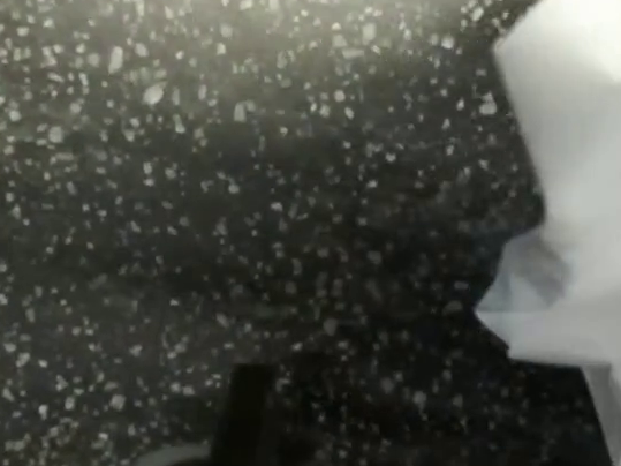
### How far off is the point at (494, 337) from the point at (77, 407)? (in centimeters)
Approximately 9.4 cm.

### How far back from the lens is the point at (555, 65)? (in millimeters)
Somewhere near 171 mm.

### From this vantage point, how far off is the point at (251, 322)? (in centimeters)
Close to 18.5 cm.

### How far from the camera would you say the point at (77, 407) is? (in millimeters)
The camera is 190 mm from the point at (77, 407).

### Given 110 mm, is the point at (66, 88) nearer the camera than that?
No

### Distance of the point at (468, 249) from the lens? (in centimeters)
Somewhere near 18.1 cm.

